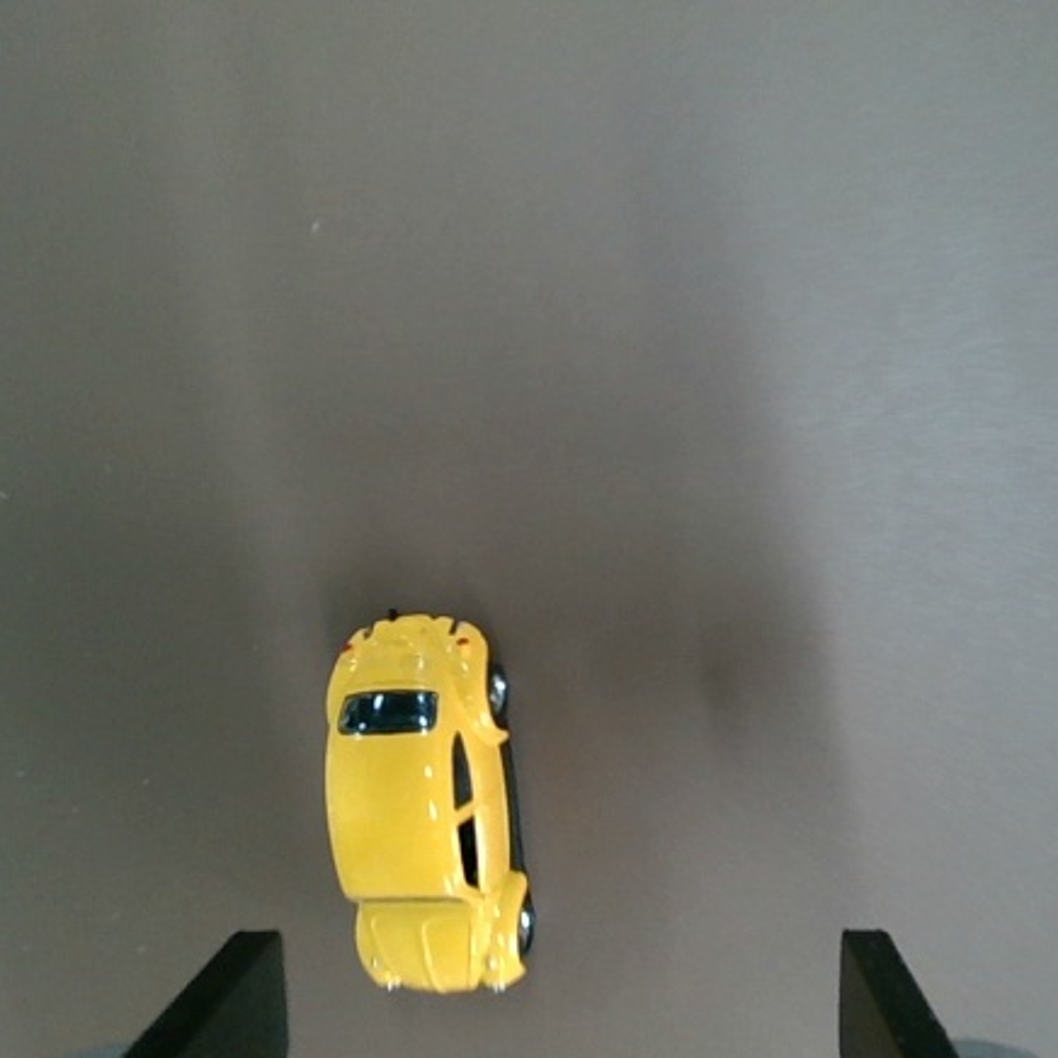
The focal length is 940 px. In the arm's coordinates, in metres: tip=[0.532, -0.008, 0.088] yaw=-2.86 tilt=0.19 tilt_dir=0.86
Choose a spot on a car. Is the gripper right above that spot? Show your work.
Car: at (425, 811)
Going straight down, the gripper lands at: (640, 754)
Error right in the picture ≈ -0.048 m
Error up in the picture ≈ -0.004 m
Picture right, in the arm's axes = (cos(yaw), sin(yaw)) = (cos(-2.86), sin(-2.86)) = (-0.961, -0.278)
Picture up, in the arm's axes = (-sin(yaw), cos(yaw)) = (0.278, -0.961)
Move = error right × picture right + error up × picture up = -0.048 × (-0.961, -0.278) + (-0.004) × (0.278, -0.961) = (0.045, 0.017) m
Goal = tip + move = (0.532, -0.008) + (0.045, 0.017) = (0.577, 0.009) m
Distance to move = √(0.045² + 0.017²) = 0.048 m
Lined up (within 0.02 m)? 0.048 ≥ 0.02, so no
